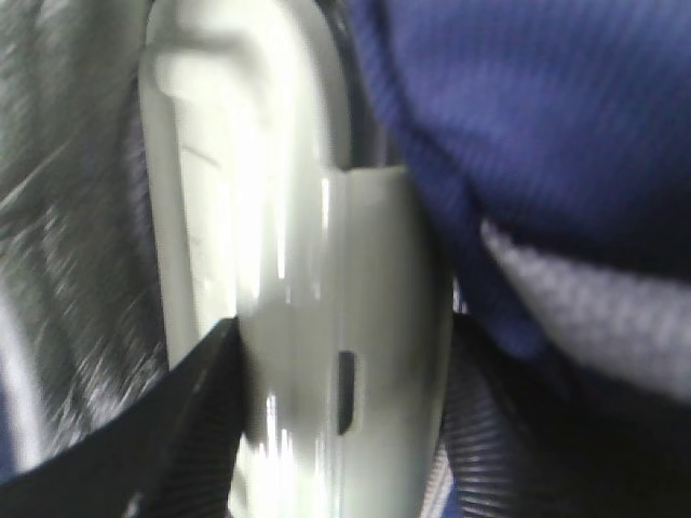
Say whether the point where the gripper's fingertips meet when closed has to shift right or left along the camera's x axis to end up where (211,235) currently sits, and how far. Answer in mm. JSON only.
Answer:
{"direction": "left", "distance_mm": 28}

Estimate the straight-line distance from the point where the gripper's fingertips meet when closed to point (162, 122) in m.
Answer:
0.068

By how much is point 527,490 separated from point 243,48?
0.080 metres

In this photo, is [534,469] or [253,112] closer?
[534,469]

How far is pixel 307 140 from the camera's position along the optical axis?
0.274 feet

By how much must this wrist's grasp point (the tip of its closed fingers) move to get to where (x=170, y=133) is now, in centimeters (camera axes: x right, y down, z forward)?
(-4.0, -5.0, 0.2)

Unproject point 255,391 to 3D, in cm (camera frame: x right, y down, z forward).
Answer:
(-1.9, 3.1, 10.9)

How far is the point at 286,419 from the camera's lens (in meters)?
0.103

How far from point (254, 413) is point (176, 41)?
0.078 meters

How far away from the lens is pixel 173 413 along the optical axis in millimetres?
79

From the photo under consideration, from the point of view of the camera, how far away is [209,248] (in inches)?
4.55

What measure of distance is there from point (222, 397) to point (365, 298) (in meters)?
0.033

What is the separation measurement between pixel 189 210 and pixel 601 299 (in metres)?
0.085

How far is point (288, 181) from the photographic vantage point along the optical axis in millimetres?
87

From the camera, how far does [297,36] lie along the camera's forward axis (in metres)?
0.082

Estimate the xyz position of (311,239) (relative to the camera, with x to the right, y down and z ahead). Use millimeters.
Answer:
(-6, 0, 88)

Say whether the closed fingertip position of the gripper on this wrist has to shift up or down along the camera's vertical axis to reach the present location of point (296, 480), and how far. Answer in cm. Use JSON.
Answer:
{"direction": "down", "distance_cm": 2.3}

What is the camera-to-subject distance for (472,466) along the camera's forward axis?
9.7cm

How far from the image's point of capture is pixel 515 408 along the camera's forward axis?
0.262 feet

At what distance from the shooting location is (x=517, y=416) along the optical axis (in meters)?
0.078

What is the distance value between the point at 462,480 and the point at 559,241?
5.4 centimetres

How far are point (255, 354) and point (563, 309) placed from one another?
5.8cm

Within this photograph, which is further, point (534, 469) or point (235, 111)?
point (235, 111)

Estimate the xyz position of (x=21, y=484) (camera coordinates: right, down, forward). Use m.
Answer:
(-0.038, 0.029, 0.062)
